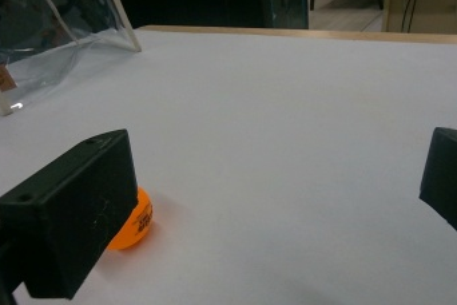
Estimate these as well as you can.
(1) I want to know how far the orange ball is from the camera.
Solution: Depth: 174 mm.
